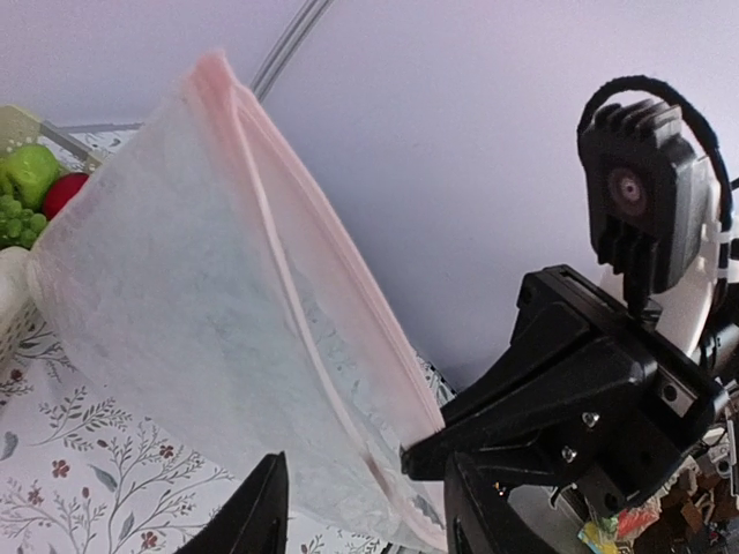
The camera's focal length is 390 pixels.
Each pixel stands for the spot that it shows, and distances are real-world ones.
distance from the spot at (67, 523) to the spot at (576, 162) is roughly 744 millimeters
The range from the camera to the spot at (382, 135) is 665 millimeters.
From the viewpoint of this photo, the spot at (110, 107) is 507 millimeters away.
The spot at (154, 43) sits 473 millimeters from the camera.
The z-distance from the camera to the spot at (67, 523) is 207 millimeters.
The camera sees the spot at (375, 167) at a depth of 687 millimeters.
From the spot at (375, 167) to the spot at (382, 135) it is 60 millimeters.
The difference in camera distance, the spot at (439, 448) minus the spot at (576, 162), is -416 millimeters.
